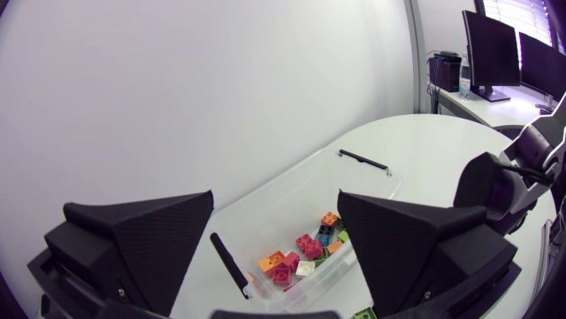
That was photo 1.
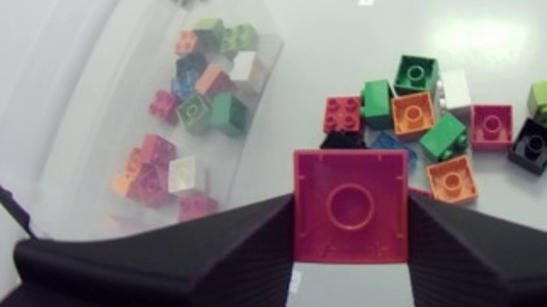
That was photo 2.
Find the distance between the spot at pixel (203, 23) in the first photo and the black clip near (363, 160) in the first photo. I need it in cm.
about 47.8 cm
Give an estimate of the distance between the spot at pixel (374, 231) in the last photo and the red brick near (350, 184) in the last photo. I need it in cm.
about 1.5 cm
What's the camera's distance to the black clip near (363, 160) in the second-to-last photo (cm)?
about 33.2 cm
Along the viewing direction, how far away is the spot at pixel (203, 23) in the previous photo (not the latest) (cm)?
about 41.5 cm
